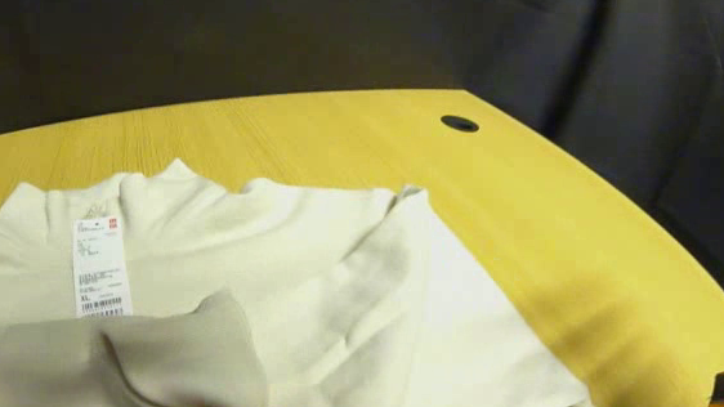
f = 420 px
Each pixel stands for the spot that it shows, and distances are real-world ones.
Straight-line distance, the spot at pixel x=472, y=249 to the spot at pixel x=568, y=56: 53.1 centimeters.
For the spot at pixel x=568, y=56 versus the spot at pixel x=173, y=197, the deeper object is the spot at pixel x=568, y=56.
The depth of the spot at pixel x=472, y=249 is 33.1 centimeters.
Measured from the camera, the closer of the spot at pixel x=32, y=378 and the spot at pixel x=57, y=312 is the spot at pixel x=32, y=378.
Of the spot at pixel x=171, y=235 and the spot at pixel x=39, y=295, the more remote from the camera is the spot at pixel x=171, y=235.
